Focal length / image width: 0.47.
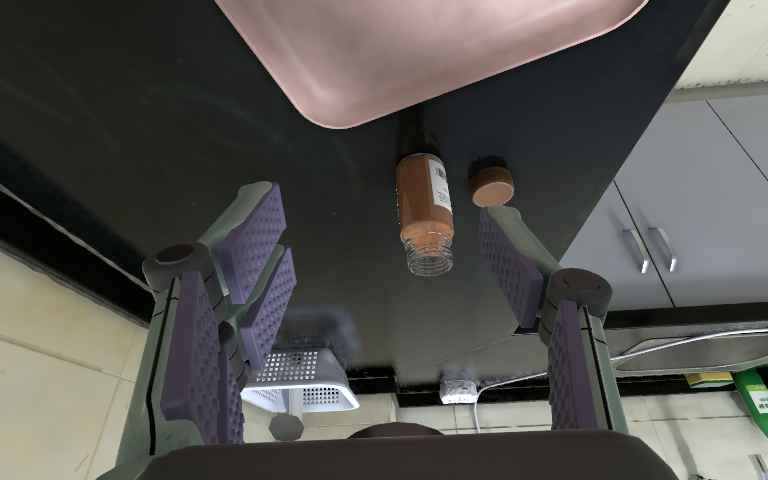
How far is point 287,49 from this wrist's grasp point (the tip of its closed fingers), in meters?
0.169

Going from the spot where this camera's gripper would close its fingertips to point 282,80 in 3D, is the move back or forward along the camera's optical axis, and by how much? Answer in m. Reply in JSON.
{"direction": "forward", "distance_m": 0.103}

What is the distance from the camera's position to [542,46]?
22.5cm

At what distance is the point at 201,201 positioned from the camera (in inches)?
14.26

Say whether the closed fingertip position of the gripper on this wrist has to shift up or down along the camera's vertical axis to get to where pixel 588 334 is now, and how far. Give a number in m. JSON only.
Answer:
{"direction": "down", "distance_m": 0.017}

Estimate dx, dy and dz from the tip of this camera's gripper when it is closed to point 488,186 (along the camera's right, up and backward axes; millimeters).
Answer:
(93, 51, -197)

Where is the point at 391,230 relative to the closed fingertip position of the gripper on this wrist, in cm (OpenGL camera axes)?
(0.8, 1.4, -28.3)

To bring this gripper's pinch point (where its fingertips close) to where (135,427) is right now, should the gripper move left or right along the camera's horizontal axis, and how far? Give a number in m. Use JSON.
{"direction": "left", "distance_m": 0.037}

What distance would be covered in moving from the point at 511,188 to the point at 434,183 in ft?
0.271

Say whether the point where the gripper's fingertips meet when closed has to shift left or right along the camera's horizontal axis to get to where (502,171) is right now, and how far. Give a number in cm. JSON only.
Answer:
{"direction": "right", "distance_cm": 10.6}

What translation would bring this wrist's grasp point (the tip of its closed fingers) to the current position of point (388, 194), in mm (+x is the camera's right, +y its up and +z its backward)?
(4, 48, -230)

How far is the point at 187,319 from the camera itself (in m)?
0.070

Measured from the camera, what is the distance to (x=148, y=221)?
387 mm

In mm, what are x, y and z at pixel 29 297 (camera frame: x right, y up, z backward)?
(-353, -57, -370)

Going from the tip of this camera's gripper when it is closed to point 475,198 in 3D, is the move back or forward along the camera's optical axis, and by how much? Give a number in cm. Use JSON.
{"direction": "forward", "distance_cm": 21.1}

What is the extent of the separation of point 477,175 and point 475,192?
0.016 meters

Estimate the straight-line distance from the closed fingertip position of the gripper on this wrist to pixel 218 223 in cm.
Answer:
5.5

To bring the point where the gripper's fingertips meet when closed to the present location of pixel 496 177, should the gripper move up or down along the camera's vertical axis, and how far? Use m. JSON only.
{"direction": "up", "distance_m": 0.059}

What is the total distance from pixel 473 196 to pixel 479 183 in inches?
0.56

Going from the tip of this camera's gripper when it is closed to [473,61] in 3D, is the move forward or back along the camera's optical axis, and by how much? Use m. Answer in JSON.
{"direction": "forward", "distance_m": 0.106}
